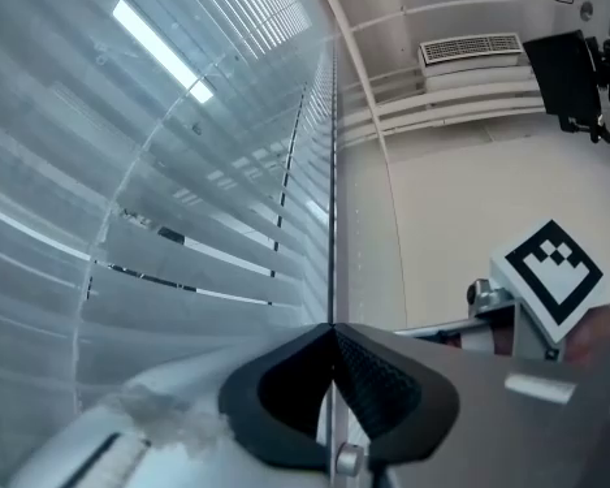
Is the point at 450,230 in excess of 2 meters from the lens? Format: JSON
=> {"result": false}
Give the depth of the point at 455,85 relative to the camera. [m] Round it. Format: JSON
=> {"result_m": 1.1}
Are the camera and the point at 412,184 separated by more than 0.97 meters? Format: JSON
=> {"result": true}
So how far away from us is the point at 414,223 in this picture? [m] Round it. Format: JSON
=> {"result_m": 1.6}
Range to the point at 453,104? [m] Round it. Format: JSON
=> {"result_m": 1.2}
